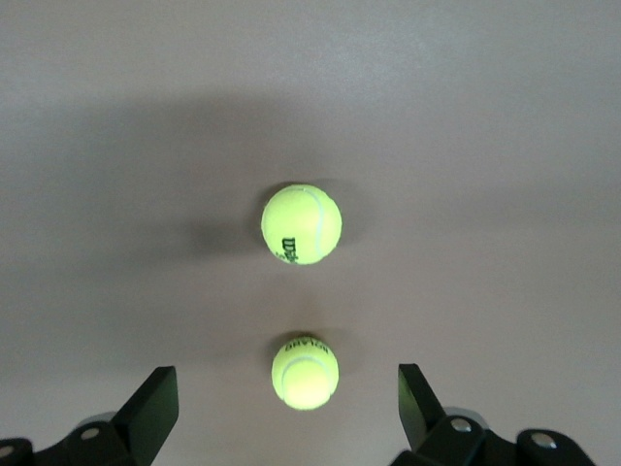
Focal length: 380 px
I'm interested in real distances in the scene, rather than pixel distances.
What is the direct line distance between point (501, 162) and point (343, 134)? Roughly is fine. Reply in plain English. The real-world distance between point (501, 162) and point (343, 134) is approximately 6 inches.
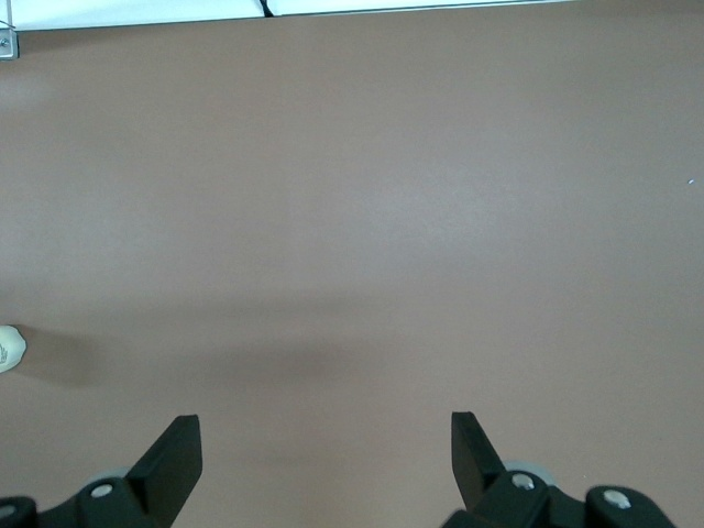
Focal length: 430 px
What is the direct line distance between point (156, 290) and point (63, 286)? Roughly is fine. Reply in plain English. The real-world distance between point (156, 290) and point (63, 286) is approximately 6 inches.
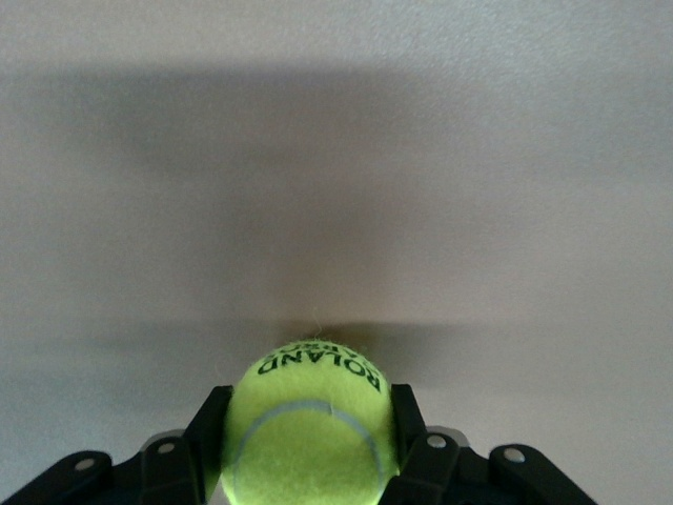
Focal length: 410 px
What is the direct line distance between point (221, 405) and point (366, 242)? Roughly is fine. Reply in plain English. The real-world distance between point (221, 405) and point (366, 242) is approximately 3 inches.
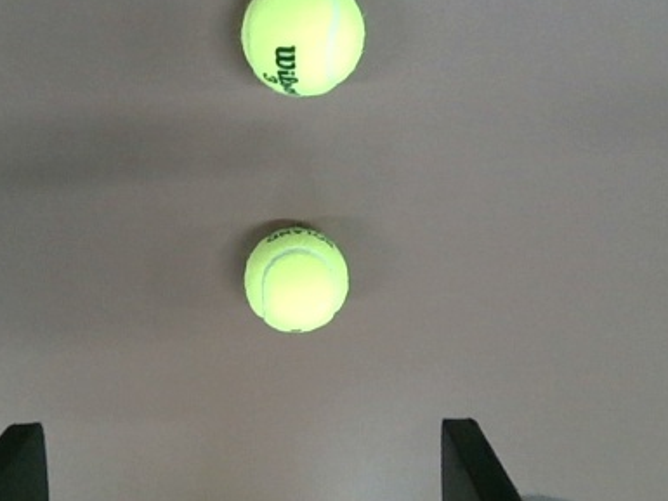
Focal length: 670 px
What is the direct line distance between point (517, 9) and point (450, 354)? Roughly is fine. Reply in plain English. The real-world distance between point (517, 9) and point (450, 354) is approximately 10 inches.
